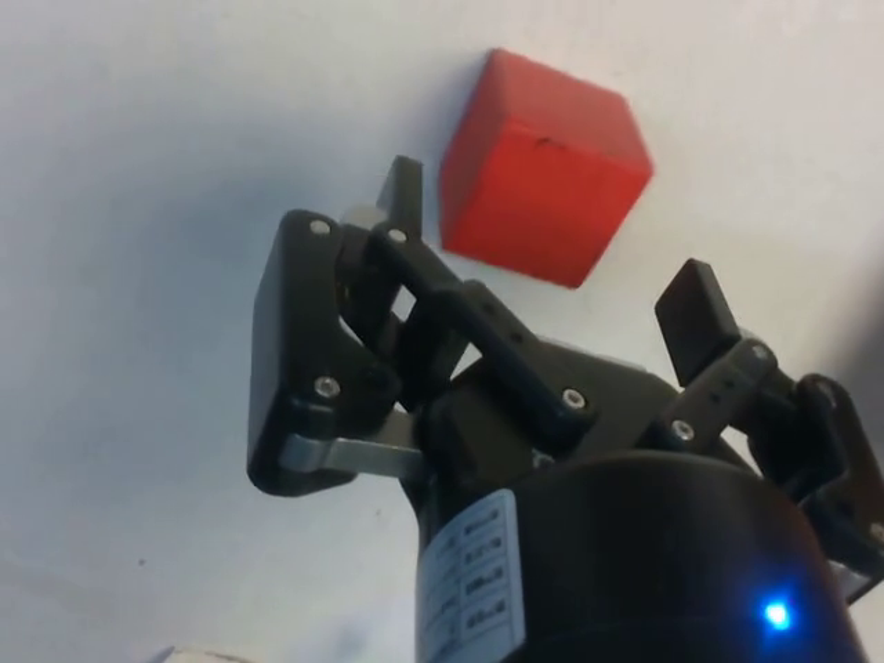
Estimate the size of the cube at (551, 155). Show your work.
Physical size ~ 6.9 cm
Edges: (507, 268), (581, 80)
Size in the image = sqrt((581 - 507)**2 + (268 - 80)**2) = 202 px
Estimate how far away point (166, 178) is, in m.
0.308
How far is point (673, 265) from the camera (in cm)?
33.9
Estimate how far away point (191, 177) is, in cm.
30.7
